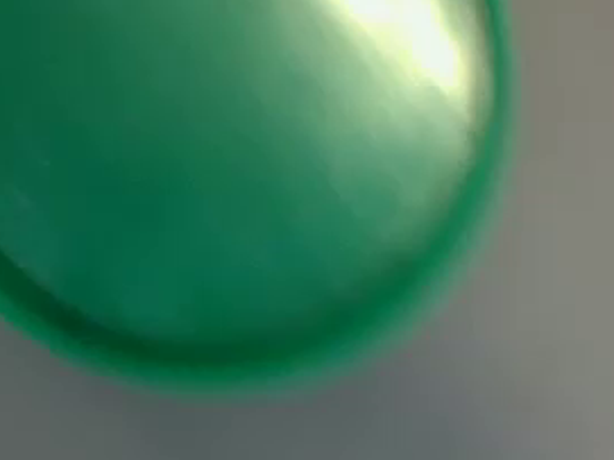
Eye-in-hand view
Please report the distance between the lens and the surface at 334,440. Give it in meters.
0.207 meters from the camera.
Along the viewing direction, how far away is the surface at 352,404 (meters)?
Maybe 0.205 meters.
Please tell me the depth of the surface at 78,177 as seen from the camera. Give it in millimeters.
Maybe 193 millimeters.
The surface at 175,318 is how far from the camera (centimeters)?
20.0 centimeters or so.
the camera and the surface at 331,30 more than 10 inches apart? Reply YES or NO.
NO
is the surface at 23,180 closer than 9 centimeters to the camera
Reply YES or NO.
NO
